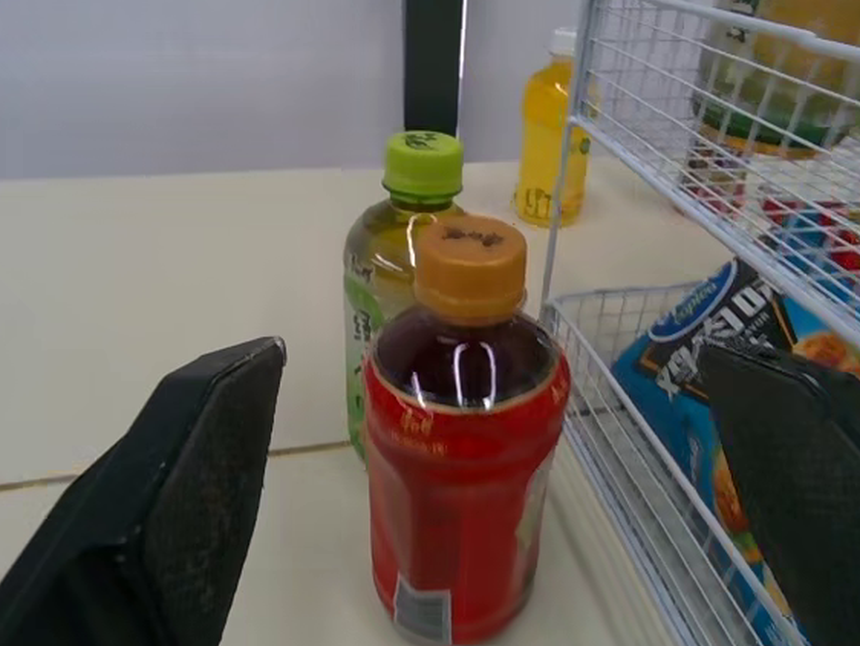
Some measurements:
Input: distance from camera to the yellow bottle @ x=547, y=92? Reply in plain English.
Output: Looking through the camera, the yellow bottle @ x=547, y=92 is about 48.1 cm away.
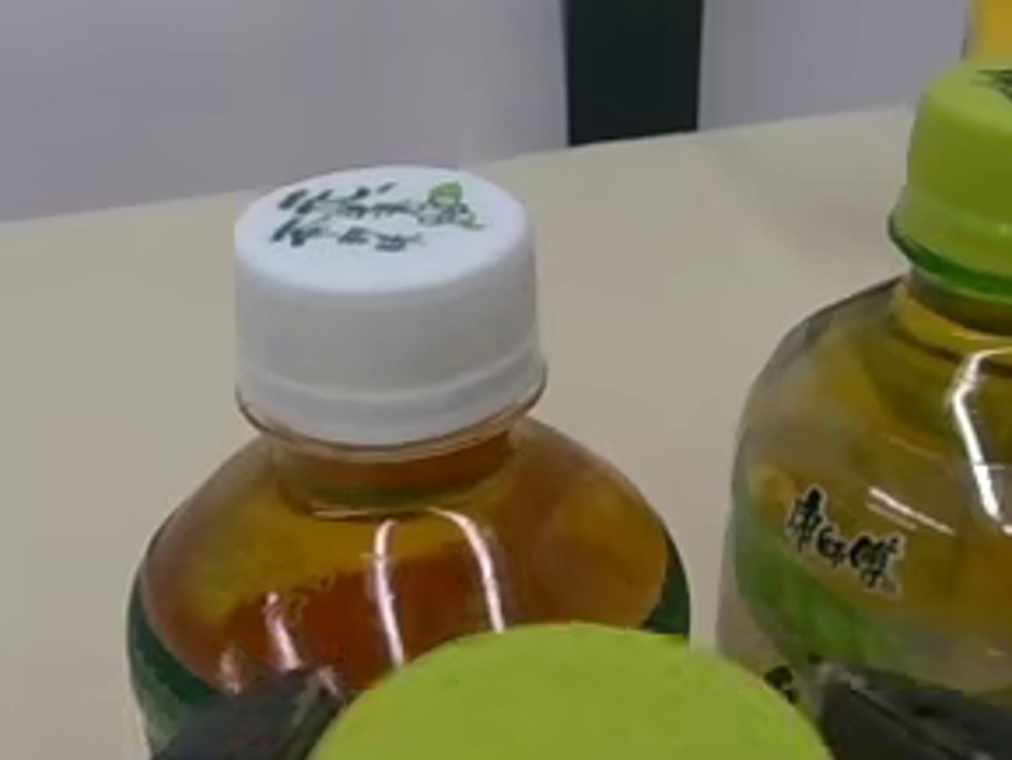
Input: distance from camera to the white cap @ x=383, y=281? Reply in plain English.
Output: Looking through the camera, the white cap @ x=383, y=281 is about 11.7 cm away.
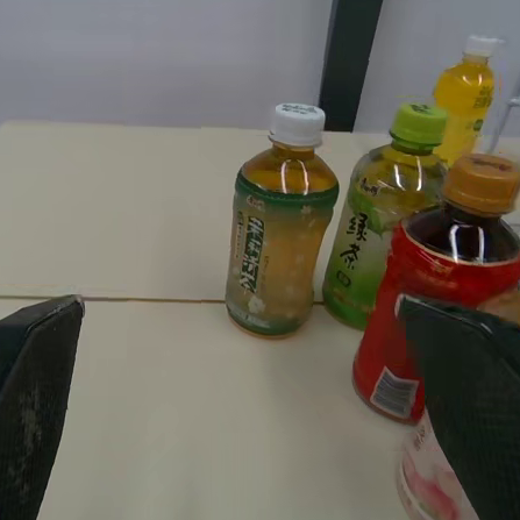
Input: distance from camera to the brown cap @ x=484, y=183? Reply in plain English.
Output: Looking through the camera, the brown cap @ x=484, y=183 is about 19.6 cm away.
